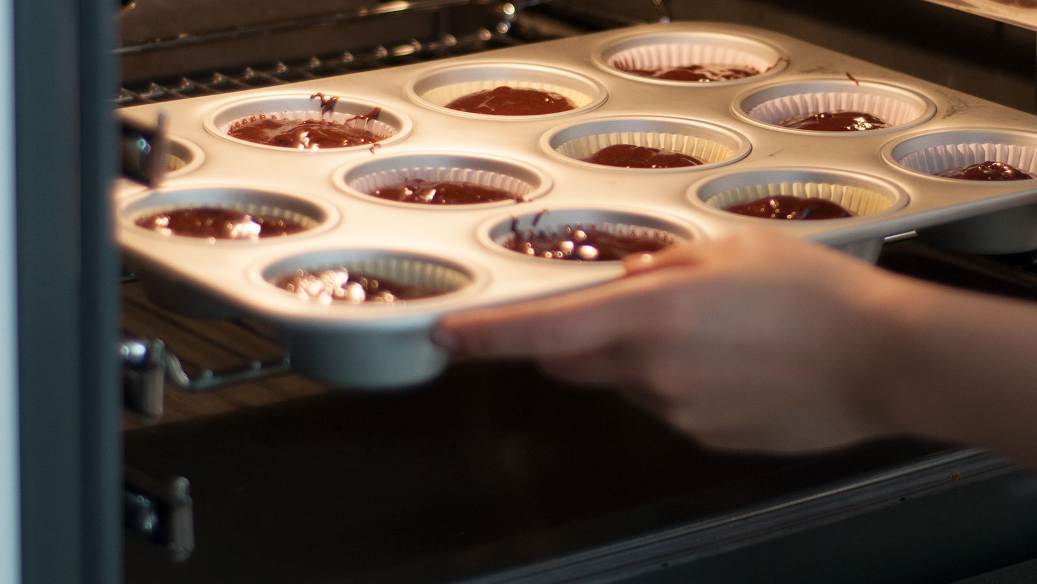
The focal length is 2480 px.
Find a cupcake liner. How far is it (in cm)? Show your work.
Pixel: (375, 268)
Edges: (263, 271), (471, 279)
Span in pixels = sqrt((471 - 263)^2 + (279 - 271)^2) = 208 px
True span: about 6.9 cm
Distance from the camera = focal length * true span / span in pixels = 2480 * 6.9 / 208 = 82.3 cm
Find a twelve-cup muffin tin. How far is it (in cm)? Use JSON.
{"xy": [570, 183], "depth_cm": 88.8}
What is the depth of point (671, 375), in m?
0.752
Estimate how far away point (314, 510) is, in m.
0.878
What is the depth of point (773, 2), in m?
1.097
